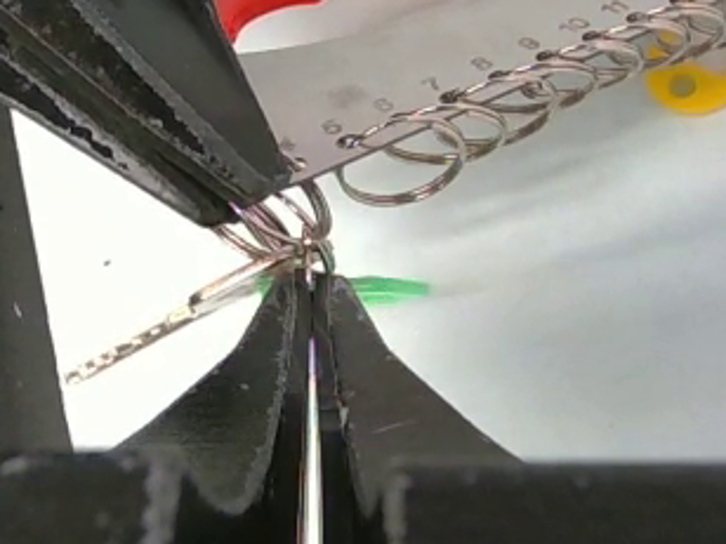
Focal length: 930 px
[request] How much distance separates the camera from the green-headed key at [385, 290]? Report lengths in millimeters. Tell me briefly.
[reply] Maybe 233 mm.
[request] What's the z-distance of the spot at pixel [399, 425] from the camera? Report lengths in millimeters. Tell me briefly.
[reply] Maybe 88 mm.
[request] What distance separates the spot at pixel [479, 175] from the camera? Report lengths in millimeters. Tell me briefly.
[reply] About 230 mm.
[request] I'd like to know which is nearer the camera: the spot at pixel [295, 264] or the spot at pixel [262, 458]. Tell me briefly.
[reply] The spot at pixel [262, 458] is the nearer one.
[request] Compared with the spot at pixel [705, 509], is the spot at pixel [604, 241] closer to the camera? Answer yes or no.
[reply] No
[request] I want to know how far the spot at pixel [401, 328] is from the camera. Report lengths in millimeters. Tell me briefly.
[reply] I'd say 232 mm.
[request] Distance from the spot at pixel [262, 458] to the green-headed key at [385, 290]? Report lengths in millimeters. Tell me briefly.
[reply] I get 156 mm.
